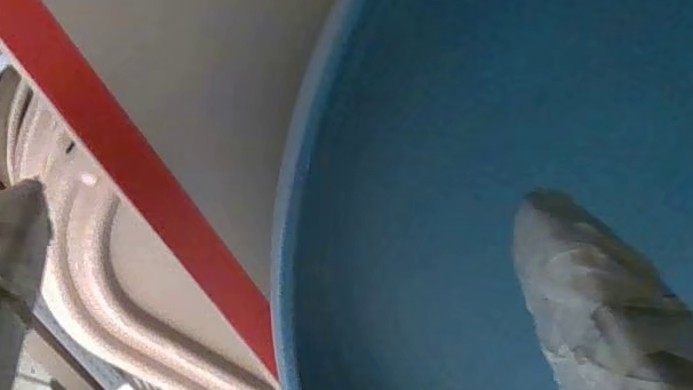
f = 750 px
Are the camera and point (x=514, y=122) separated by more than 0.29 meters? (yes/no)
no
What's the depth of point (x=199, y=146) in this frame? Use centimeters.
about 13.6 centimeters
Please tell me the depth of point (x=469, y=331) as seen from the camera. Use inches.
about 7.5 inches
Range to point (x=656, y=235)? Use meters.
about 0.219 meters
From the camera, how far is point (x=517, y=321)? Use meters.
about 0.196 meters
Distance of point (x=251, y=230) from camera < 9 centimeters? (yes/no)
no
